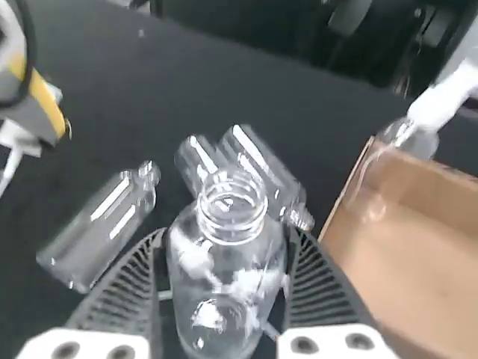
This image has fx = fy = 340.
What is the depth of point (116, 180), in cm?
27.1
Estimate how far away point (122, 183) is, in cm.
27.1
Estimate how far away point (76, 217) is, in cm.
25.0
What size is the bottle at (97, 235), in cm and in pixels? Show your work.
Real size: about 11.3 cm
Edge pixels: (57, 278), (159, 171)
Size in pixels = sqrt((159 - 57)^2 + (278 - 171)^2) = 148 px
